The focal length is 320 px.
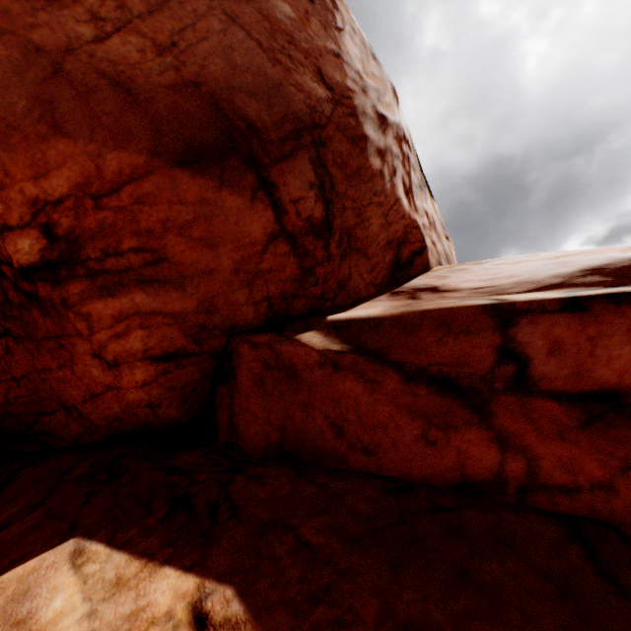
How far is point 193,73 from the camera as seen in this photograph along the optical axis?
183 inches

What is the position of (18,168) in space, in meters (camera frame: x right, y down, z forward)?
(-3.77, -1.87, 4.00)

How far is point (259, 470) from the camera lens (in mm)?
3777

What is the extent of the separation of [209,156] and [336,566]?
513cm

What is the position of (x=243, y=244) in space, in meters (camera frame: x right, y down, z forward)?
(-1.18, -1.16, 5.14)

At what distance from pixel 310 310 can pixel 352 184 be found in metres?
2.52

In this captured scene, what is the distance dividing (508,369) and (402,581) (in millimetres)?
2368

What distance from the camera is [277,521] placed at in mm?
3055

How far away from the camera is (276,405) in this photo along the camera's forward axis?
4.29 meters

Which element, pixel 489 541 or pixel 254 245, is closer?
pixel 489 541

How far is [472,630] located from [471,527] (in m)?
0.72

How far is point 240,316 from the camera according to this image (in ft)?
18.5

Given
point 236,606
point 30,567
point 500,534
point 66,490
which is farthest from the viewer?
point 66,490

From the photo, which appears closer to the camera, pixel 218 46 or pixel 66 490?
pixel 66 490

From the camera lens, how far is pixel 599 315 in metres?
3.39

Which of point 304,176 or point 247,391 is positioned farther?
point 304,176

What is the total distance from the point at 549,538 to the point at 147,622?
3.18 m

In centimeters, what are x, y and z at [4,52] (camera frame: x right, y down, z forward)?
(-401, -339, 407)

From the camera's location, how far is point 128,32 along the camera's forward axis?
451 cm

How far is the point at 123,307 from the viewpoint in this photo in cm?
460

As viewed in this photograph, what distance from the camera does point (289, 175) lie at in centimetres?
514

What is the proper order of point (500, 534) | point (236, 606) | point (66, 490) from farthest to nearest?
point (66, 490)
point (500, 534)
point (236, 606)

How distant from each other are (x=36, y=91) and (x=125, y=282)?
2.63 metres
